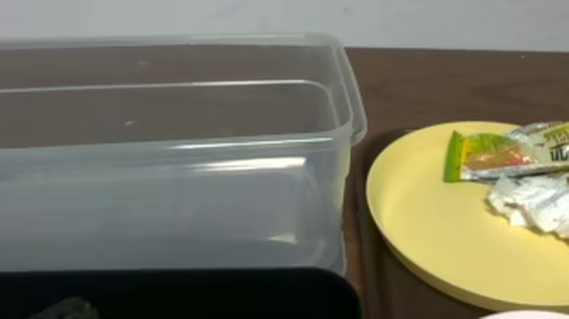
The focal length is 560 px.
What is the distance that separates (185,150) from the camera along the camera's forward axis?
0.265 metres

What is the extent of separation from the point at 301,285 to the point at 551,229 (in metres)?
0.165

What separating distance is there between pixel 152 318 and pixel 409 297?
136 millimetres

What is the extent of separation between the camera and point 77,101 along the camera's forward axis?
403 mm

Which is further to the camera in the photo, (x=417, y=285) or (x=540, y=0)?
(x=540, y=0)

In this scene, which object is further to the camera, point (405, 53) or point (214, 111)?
point (405, 53)

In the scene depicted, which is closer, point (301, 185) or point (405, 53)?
point (301, 185)

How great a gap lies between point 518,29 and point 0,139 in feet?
1.624

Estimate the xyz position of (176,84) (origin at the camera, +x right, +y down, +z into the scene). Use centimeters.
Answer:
(-7.3, -5.2, 39.5)

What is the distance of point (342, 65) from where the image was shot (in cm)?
32.0

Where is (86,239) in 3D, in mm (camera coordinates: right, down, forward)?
(-104, 42, 314)

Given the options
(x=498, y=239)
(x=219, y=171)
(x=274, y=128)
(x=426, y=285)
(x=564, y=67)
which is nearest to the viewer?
(x=219, y=171)

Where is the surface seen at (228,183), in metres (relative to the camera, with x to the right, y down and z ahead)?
(-0.027, 0.011, 0.283)

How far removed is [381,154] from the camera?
0.387 m

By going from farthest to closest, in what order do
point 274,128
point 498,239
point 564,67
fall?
point 564,67
point 274,128
point 498,239

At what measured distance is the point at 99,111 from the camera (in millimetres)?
407

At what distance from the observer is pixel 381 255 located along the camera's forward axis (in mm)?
337

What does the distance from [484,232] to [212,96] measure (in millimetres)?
208

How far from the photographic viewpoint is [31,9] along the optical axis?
23.56 inches

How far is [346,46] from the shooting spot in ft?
1.961

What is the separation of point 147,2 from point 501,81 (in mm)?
369

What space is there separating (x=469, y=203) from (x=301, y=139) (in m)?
0.164

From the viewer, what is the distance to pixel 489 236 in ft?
1.119
